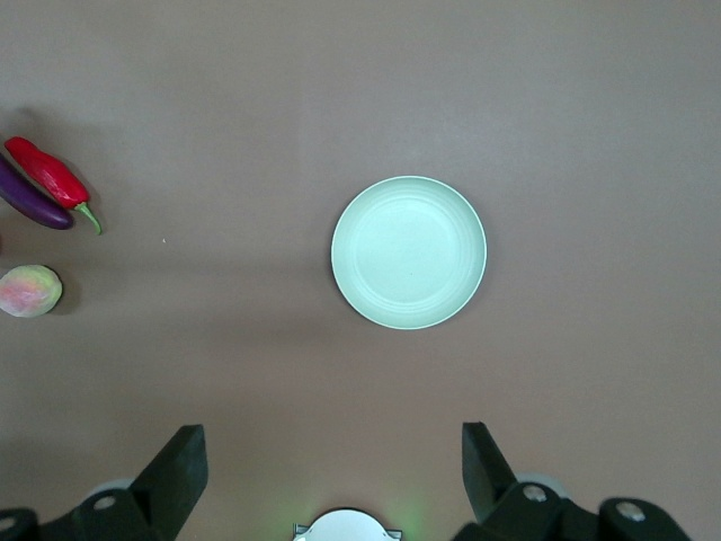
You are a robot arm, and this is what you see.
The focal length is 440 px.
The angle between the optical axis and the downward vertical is 10 deg.
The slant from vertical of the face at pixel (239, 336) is 90 deg.
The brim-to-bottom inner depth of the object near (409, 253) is 1.5 centimetres.
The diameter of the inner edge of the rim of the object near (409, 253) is 20.5 centimetres.
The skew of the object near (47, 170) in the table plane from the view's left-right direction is 46 deg.
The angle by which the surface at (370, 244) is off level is 3 deg.
